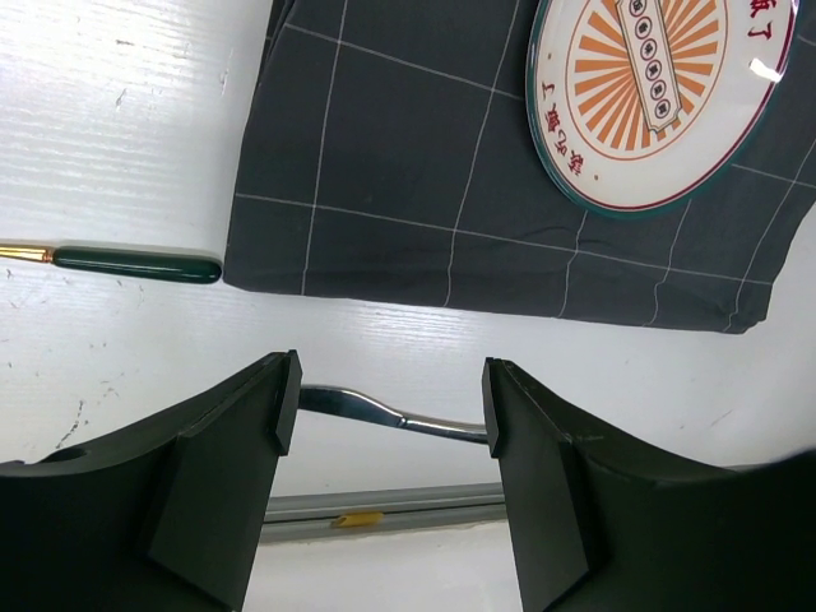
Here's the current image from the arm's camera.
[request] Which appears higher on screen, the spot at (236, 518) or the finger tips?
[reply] The finger tips.
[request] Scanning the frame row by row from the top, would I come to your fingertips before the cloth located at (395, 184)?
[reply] No.
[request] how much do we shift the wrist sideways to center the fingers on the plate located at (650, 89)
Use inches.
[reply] 6.5 in to the right.
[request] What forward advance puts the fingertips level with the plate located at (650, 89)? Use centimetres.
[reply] 24.4 cm.
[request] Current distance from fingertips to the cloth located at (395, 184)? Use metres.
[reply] 0.183 m.
